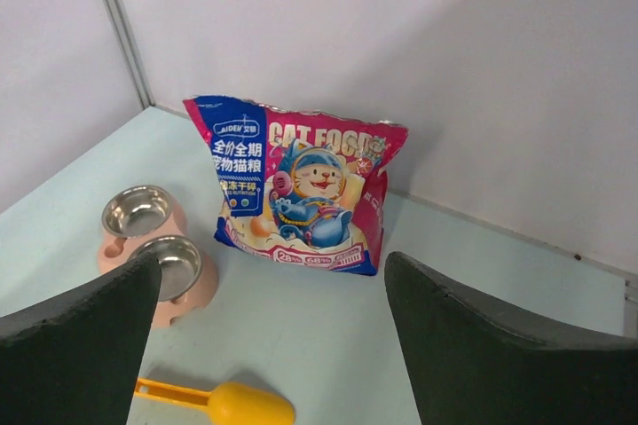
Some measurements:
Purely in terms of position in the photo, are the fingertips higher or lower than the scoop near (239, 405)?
In the photo, the fingertips appear higher than the scoop near (239, 405).
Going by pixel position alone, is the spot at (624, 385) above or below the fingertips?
In the camera image, the spot at (624, 385) is below the fingertips.
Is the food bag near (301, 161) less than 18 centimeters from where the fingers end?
No
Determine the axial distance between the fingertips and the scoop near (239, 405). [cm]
The gripper's remaining advance to be level with the scoop near (239, 405) is 4.1 centimeters.
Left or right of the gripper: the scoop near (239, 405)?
With the gripper as reference, the scoop near (239, 405) sits to the left.
